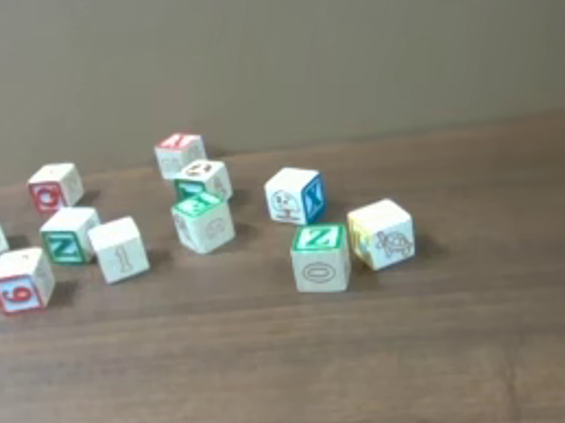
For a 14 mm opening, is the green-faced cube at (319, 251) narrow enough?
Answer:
no
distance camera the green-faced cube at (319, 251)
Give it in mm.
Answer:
around 422 mm
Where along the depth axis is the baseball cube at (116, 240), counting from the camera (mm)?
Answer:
around 470 mm
